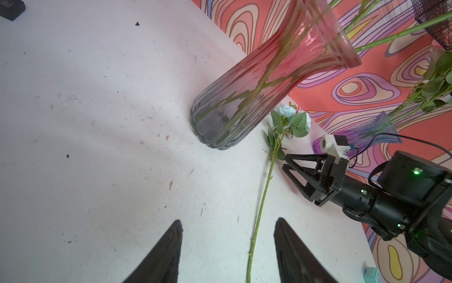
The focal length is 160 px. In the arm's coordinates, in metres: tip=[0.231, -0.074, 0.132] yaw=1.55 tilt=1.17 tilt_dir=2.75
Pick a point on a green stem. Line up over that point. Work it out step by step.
Green stem: at (280, 136)
Going straight down, the gripper lands at: (152, 238)
Error right in the image ≈ 0.252 m
Error up in the image ≈ 0.210 m
Image right, in the arm's axes = (cos(yaw), sin(yaw)) = (cos(1.55), sin(1.55)) = (0.021, 1.000)
Image up, in the arm's axes = (-sin(yaw), cos(yaw)) = (-1.000, 0.021)
Move = error right * image right + error up * image up = 0.252 * (0.021, 1.000) + 0.210 * (-1.000, 0.021) = (-0.205, 0.256) m
Target = tip + move = (0.231, -0.074) + (-0.205, 0.256) = (0.026, 0.182) m
Length of the move = sqrt((-0.205)^2 + 0.256^2) = 0.328 m
Lined up to begin with (within 0.02 m)? 0.328 >= 0.02, so no
